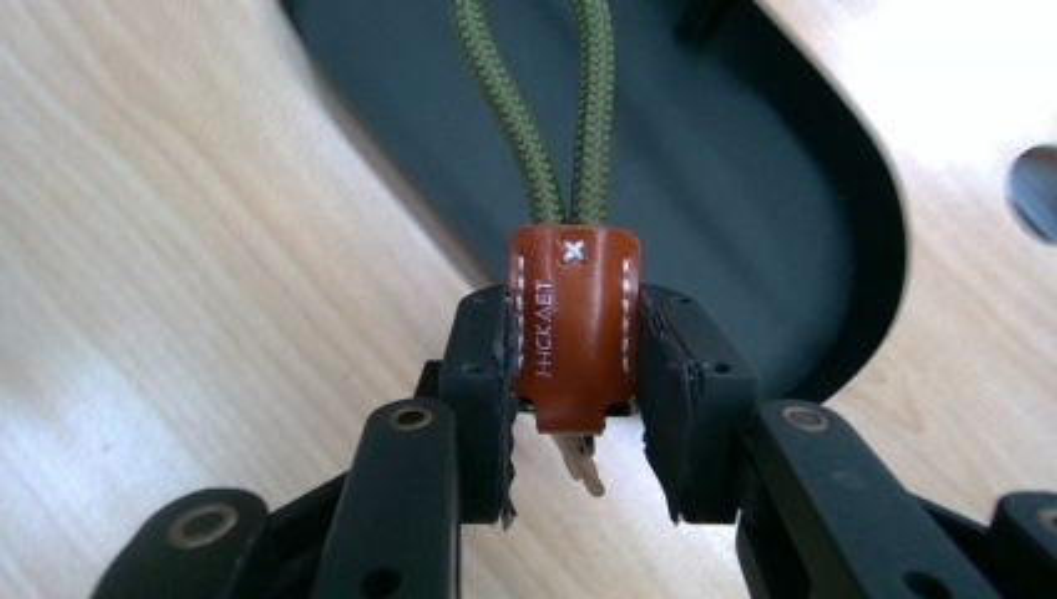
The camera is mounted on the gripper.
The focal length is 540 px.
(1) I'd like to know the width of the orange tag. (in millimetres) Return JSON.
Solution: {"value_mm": 21}
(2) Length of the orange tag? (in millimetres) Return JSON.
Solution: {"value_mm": 36}
